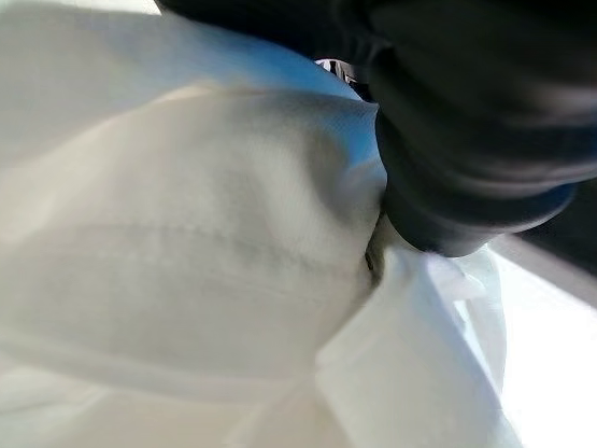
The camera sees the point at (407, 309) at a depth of 10.9 centimeters.
